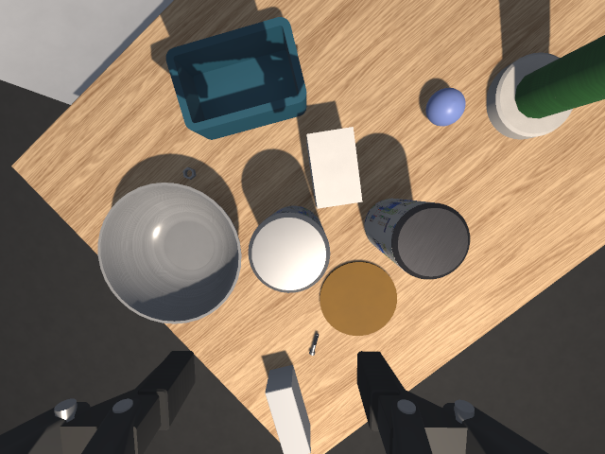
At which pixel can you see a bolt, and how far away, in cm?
(312, 350), 37.3 cm

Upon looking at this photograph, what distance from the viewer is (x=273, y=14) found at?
326 mm

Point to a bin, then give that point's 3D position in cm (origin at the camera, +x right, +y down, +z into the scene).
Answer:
[238, 79], at (-7.5, -17.3, 33.3)

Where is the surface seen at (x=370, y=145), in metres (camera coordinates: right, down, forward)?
(0.082, -0.099, 0.344)

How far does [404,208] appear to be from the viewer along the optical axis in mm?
250

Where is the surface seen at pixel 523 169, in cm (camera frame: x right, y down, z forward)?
(26.9, -7.0, 34.5)

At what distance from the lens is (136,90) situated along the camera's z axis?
339mm

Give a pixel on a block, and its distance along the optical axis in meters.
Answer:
[334, 167], 0.287 meters

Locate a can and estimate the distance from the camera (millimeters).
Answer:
(289, 250), 250 millimeters

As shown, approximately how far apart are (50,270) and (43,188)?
1.32 m

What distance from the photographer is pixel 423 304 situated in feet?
1.21

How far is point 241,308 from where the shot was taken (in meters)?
0.37

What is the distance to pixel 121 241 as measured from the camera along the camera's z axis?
0.33 metres

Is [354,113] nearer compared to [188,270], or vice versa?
[354,113]

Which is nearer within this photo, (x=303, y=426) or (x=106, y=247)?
(x=106, y=247)

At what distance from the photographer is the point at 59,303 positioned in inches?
53.10

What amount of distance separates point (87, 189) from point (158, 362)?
1322 mm

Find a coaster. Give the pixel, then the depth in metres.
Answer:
(358, 298), 0.365 metres

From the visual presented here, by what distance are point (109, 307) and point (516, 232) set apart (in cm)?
159.6

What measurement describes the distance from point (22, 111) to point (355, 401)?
1.72 metres

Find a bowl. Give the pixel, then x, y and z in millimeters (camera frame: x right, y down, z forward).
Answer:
[169,253], at (-169, 33, 361)

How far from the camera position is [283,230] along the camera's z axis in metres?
0.25
